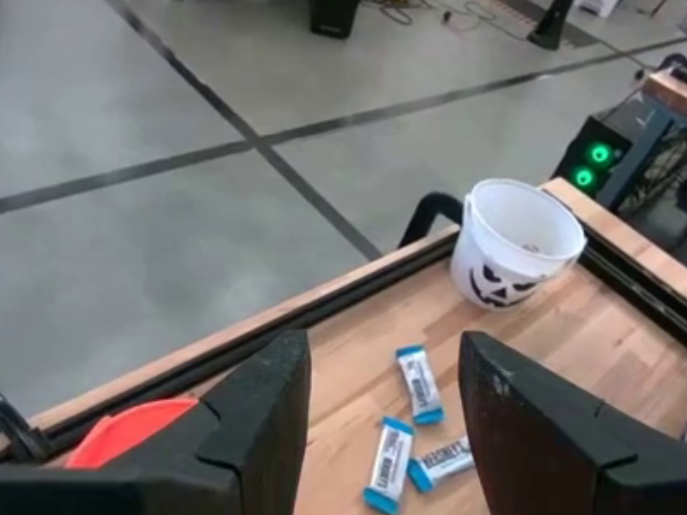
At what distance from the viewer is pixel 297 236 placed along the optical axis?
2029mm

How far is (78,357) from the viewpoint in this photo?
1474 mm

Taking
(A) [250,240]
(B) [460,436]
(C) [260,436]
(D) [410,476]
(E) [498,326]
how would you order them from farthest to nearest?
(A) [250,240]
(E) [498,326]
(B) [460,436]
(D) [410,476]
(C) [260,436]

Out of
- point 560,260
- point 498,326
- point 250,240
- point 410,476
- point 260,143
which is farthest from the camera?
point 260,143

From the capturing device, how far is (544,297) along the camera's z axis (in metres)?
0.767

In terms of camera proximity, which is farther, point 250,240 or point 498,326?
point 250,240

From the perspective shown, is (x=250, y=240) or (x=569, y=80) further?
(x=569, y=80)

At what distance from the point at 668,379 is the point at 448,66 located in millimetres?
3094

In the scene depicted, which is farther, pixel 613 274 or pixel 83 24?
pixel 83 24

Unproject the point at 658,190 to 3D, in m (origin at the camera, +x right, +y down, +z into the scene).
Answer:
(1.439, -0.307, 2.543)

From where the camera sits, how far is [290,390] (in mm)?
80

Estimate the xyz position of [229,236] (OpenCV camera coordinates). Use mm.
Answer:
(-397, -72, 1944)

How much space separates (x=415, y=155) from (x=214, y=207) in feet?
3.480

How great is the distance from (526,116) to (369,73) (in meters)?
0.946

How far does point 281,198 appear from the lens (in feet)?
7.108

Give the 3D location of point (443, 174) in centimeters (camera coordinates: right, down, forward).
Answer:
(46.0, -38.1, 258.1)

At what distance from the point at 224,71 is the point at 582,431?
9.630 feet

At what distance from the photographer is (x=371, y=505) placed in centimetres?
49.5

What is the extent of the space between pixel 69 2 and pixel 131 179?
151.4cm

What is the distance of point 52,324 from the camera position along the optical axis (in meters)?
1.522

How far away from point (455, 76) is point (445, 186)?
1215 mm

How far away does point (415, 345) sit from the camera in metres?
0.621

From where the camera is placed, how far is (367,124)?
273.9 cm
